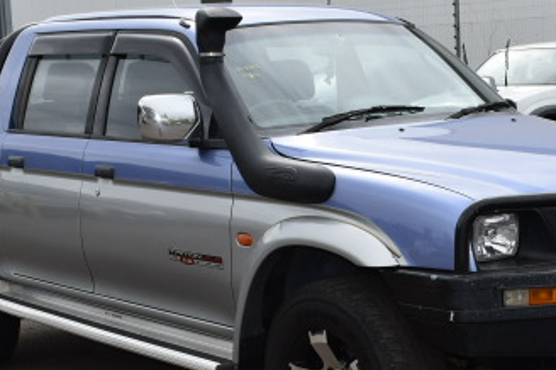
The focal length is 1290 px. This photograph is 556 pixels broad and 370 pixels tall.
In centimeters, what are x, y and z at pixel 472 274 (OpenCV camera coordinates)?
(64, 30, 426)

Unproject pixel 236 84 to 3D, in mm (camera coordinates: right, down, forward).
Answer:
(-170, -414, 5339)

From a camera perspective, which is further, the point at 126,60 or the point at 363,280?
the point at 126,60

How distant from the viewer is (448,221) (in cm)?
426

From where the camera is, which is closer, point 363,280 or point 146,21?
point 363,280

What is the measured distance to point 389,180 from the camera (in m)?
4.52

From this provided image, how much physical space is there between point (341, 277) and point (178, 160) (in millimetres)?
1000

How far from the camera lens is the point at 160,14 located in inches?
229

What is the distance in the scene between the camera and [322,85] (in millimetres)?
5480

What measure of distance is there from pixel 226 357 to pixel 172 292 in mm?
443

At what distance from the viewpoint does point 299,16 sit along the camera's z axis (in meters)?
5.92

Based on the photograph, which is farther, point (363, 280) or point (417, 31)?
point (417, 31)

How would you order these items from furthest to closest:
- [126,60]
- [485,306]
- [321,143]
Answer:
[126,60], [321,143], [485,306]

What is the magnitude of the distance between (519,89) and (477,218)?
12.3 m

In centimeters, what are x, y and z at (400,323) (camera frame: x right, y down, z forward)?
(43, 48, 449)

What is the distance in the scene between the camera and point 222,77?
528 centimetres

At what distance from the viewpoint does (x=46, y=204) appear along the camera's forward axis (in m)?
6.10

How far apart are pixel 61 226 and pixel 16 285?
0.69 meters

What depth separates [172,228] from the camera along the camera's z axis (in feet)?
17.6

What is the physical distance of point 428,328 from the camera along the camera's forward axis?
4.32 m

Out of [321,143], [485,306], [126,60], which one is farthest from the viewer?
[126,60]

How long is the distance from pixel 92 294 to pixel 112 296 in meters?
0.19

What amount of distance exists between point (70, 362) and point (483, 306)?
11.5 feet
